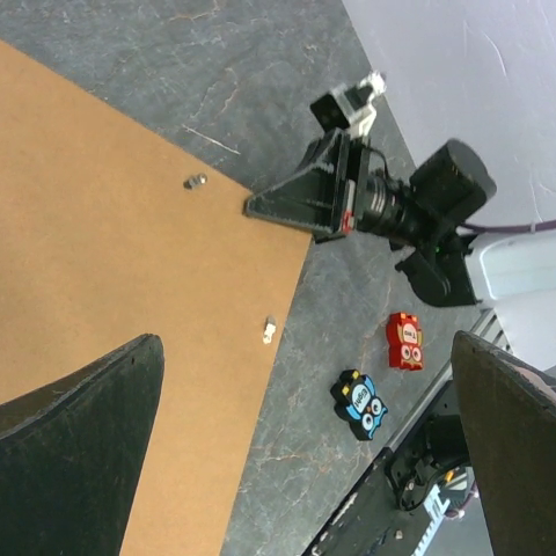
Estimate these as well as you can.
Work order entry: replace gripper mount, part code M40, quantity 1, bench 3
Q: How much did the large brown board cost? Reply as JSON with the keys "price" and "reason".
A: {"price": null, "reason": "The photo can't show what the board cost."}
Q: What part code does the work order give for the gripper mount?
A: M40
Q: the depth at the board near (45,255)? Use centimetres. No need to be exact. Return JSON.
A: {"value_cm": 34}
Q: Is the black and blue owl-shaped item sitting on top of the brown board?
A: No, it is on the grey surface beside the board.
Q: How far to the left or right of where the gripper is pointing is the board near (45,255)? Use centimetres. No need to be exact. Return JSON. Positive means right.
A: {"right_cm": -18}
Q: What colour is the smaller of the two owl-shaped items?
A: Mostly red
